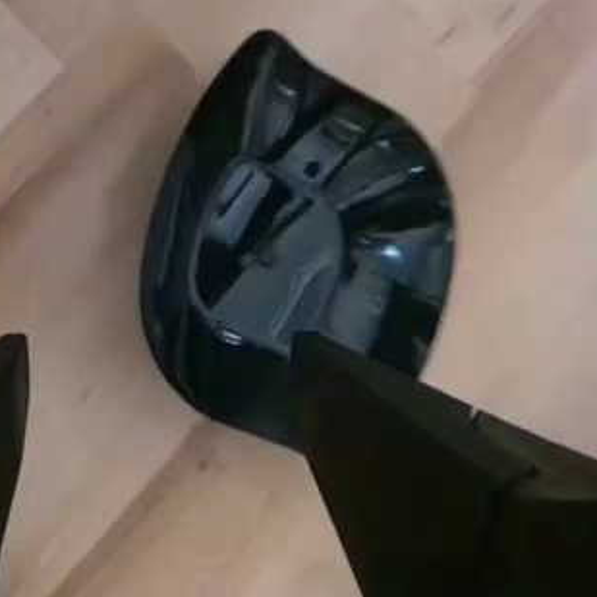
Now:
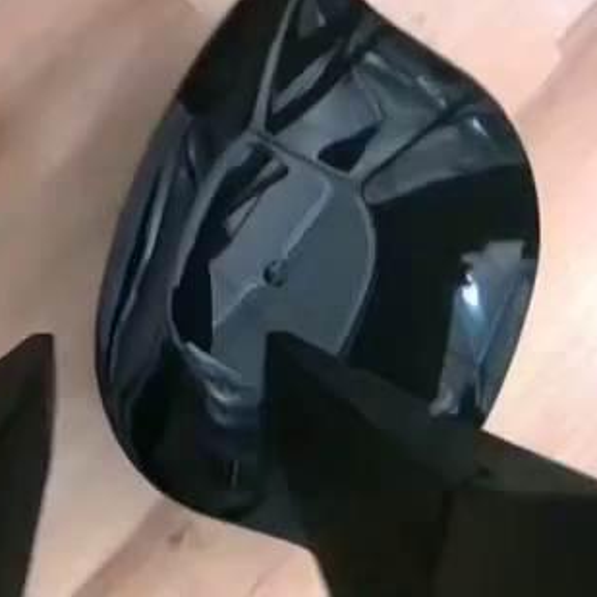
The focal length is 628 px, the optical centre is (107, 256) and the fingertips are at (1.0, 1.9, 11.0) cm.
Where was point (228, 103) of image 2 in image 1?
[222, 137]
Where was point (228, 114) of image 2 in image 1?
[222, 145]
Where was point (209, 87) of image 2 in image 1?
[207, 127]
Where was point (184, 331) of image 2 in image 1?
[205, 300]
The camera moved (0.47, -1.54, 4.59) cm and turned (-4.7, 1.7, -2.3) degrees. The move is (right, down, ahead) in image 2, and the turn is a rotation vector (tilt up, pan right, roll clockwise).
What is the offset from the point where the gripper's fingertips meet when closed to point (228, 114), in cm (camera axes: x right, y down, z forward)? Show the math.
In image 1: (222, 145)
Lens distortion: small
Corrected for the turn = (222, 145) rotated by (4.7, -1.7, 2.3) degrees = (210, 96)
Parallax in x = 210 - 228 = -18 px
Pixels from centre = 210 - 107 = 103 px
Depth = (focal length × move right - pixels from centre × move ahead) / parallax = (628 × 0.47 - 103 × 4.59) / (-18) = (295.16 - 472.77) / (-18) = -177.61 / (-18) = 9.9 cm
Right of the camera = (x - centre x) × depth / focal length = (228 - 107) × 9.9 / 628 = 1.9 cm
Down from the camera = (y - centre y) × depth / focal length = (114 - 256) × 9.9 / 628 = -2.2 cm
From the fingertips = (right, down, depth) - fingertips = (1.9, -2.2, 9.9) - (1.0, 1.9, 11.0) = (0.9, -4.1, -1.1) cm
Between the fingers? no
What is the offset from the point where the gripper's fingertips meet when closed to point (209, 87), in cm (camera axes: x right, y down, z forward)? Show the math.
In image 1: (207, 127)
Lens distortion: small
Corrected for the turn = (207, 127) rotated by (4.7, -1.7, 2.3) degrees = (196, 77)
Parallax in x = 196 - 209 = -13 px
Pixels from centre = 196 - 107 = 89 px
Depth = (focal length × move right - pixels from centre × move ahead) / parallax = (628 × 0.47 - 89 × 4.59) / (-13) = (295.16 - 408.51) / (-13) = -113.35 / (-13) = 8.7 cm
Right of the camera = (x - centre x) × depth / focal length = (209 - 107) × 8.7 / 628 = 1.4 cm
Down from the camera = (y - centre y) × depth / focal length = (87 - 256) × 8.7 / 628 = -2.3 cm
From the fingertips = (right, down, depth) - fingertips = (1.4, -2.3, 8.7) - (1.0, 1.9, 11.0) = (0.4, -4.2, -2.3) cm
Between the fingers? no
